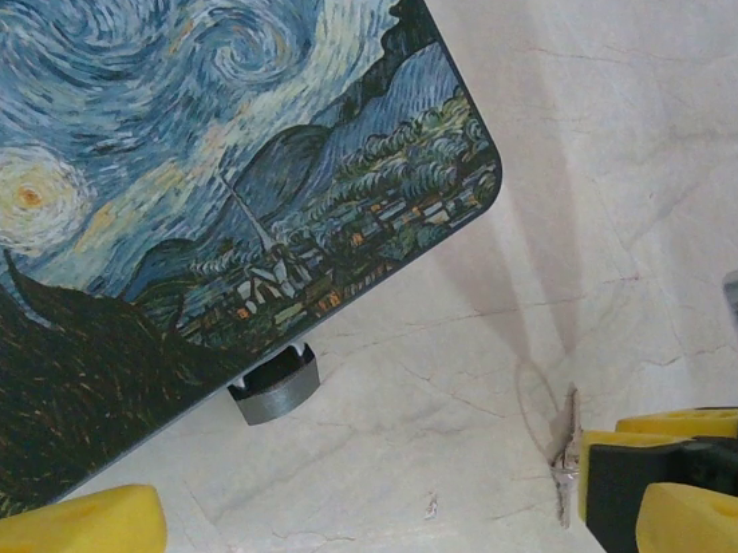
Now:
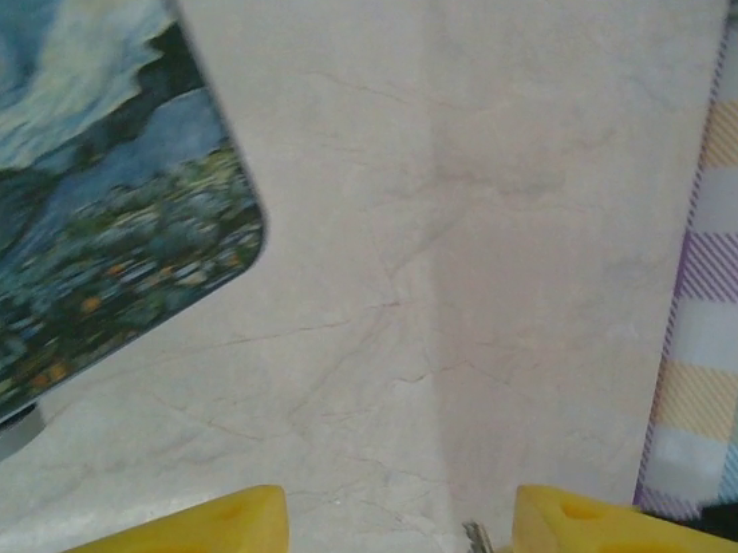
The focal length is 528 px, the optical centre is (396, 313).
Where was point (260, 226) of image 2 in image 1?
[495, 168]
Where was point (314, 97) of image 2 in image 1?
[530, 73]
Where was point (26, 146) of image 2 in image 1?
[306, 107]
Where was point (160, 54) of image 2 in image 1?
[399, 18]
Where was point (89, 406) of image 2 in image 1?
[351, 371]
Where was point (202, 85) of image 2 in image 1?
[435, 40]
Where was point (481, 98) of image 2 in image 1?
[716, 44]
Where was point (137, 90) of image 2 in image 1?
[384, 51]
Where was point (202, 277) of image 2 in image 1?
[447, 216]
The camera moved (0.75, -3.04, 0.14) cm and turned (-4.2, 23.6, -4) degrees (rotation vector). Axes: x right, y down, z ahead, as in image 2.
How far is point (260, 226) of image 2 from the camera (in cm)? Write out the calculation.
Same point in image 1: (495, 168)
Lens distortion: small
Corrected for the turn = (495, 168) rotated by (4.2, -23.6, 4) degrees = (286, 124)
Disparity in y = 124 - 226 = -102 px
Pixels from centre = 124 - 313 = -189 px
Depth = (focal length · move down - pixels from centre · move ahead) / disparity = (528 · (-3.04) - (-189) · 0.14) / (-102) = (-1605.12 - (-26.46)) / (-102) = -1578.66 / (-102) = 15.5 cm
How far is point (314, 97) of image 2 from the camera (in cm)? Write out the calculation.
Same point in image 1: (530, 73)
Lens distortion: small
Corrected for the turn = (530, 73) rotated by (4.2, -23.6, 4) degrees = (328, 33)
Disparity in y = 33 - 97 = -64 px
Pixels from centre = 33 - 313 = -280 px
Depth = (focal length · move down - pixels from centre · move ahead) / disparity = (528 · (-3.04) - (-280) · 0.14) / (-64) = (-1605.12 - (-39.2)) / (-64) = -1565.92 / (-64) = 24.5 cm
